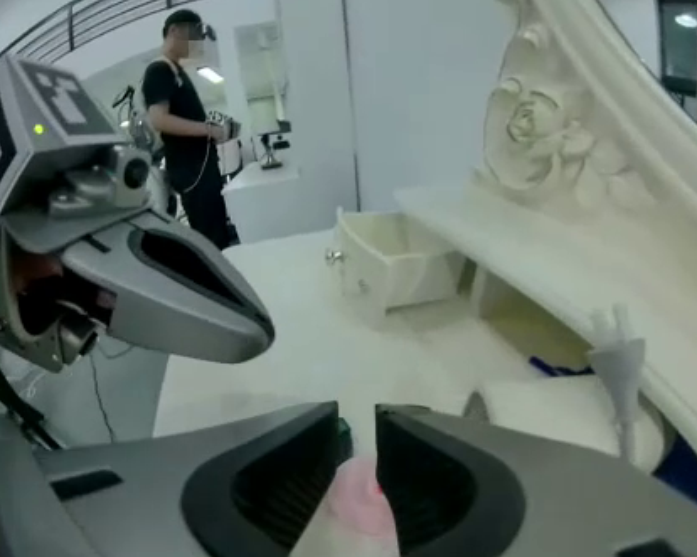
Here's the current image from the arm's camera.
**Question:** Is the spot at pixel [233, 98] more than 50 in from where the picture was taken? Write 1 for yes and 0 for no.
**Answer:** 1

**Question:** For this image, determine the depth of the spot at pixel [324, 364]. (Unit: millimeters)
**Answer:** The depth is 213 mm.

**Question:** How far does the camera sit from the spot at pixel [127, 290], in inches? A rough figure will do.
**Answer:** I'd say 3 in.

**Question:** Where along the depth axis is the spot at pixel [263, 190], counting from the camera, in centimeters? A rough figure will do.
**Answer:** Somewhere near 106 cm.

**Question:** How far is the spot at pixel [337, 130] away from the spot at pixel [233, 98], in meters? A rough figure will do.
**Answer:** The distance is about 2.58 m.

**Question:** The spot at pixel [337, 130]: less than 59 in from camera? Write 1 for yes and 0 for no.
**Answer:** 1

